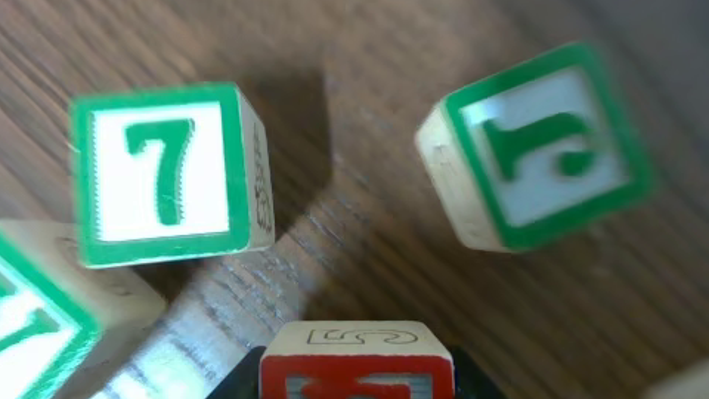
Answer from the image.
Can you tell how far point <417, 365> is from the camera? 7.7 cm
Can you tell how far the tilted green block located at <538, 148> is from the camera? 8.5 cm
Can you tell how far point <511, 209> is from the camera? 8.4 cm
